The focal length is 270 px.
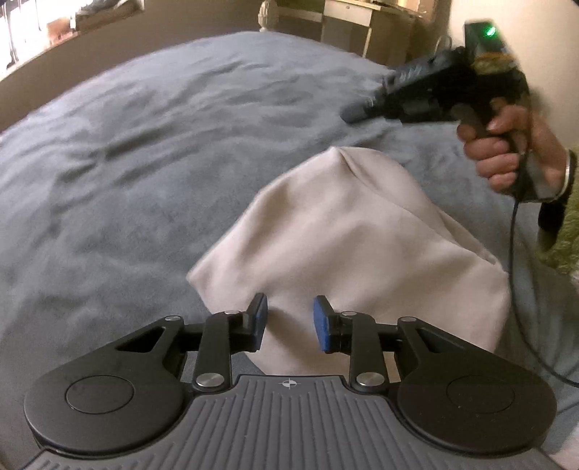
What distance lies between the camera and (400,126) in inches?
15.51

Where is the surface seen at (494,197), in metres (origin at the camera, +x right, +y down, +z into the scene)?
(0.294, -0.058, 0.309)

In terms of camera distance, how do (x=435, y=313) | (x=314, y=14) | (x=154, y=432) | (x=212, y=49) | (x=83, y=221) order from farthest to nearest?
(x=314, y=14) → (x=212, y=49) → (x=83, y=221) → (x=435, y=313) → (x=154, y=432)

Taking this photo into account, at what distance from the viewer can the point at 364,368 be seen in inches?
2.70

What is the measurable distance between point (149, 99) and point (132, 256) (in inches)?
14.88

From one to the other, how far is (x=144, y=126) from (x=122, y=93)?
235 millimetres

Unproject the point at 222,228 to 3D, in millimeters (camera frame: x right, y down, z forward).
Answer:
(-67, -9, 256)

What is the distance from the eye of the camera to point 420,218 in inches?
7.45

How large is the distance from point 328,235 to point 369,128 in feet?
0.919

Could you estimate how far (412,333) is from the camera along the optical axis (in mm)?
85

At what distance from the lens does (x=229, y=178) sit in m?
0.299

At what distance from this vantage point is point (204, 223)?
0.259m

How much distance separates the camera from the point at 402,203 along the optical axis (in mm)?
197

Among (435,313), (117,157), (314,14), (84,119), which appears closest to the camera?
(435,313)

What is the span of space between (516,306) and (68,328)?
1.499 feet

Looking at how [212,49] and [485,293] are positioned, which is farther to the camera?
[212,49]

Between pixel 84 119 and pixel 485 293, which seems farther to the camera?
pixel 84 119

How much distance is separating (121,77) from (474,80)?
80.7 centimetres

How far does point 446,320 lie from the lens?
6.10 inches

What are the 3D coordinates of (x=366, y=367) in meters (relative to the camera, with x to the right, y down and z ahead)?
(0.021, 0.037, 0.069)

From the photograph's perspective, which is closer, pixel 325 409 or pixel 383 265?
pixel 325 409

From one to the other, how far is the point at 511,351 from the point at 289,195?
263 mm

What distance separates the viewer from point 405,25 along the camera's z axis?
3.457ft
